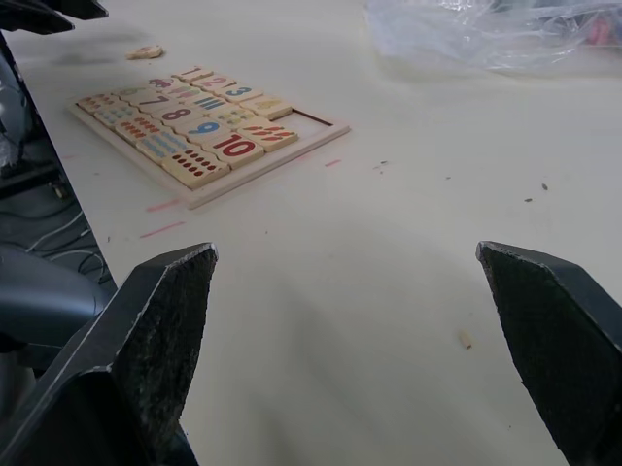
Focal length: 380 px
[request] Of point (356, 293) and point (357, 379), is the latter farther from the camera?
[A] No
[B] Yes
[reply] A
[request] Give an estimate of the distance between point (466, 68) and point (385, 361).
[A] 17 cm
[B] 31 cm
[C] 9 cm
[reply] B
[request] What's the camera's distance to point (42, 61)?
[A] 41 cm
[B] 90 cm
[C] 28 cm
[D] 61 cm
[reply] A
